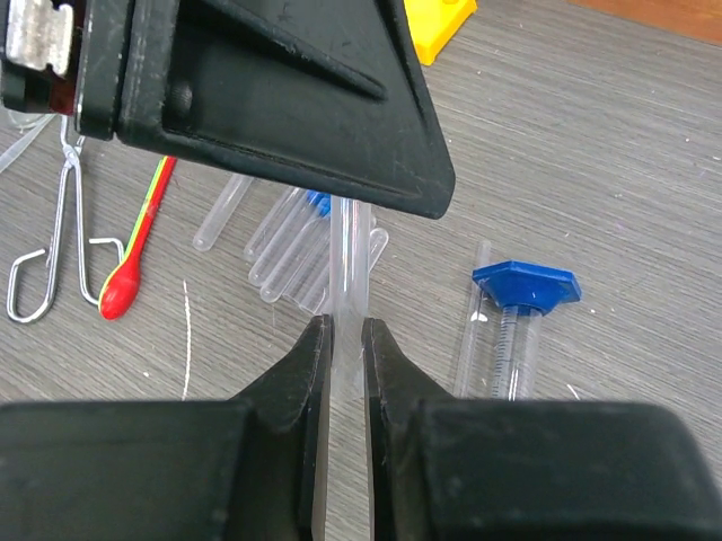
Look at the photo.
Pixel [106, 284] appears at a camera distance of 26.8 centimeters.
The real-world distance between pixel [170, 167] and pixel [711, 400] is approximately 36.3 centimeters.
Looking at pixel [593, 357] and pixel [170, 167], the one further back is pixel [170, 167].
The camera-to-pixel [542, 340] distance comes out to 25.4 centimeters.
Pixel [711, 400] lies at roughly 23.7 centimeters from the camera.
